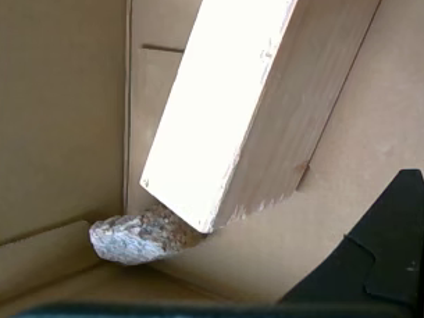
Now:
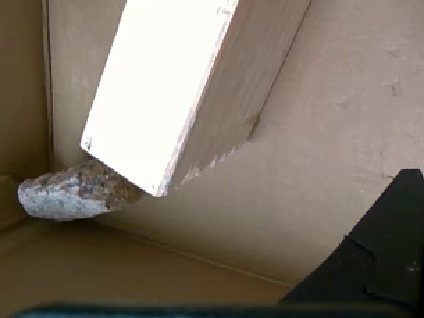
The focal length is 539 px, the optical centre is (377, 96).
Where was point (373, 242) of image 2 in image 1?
on the gripper
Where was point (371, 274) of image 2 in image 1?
on the gripper
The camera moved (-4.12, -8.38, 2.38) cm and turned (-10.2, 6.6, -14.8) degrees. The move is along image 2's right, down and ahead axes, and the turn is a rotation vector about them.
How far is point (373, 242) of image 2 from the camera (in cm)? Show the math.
Match in image 1: it moves with the camera, so can't triangulate
Depth by eye ~ 7.1 cm
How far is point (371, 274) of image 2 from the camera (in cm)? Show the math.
Match in image 1: it moves with the camera, so can't triangulate
Depth by eye ~ 6.3 cm
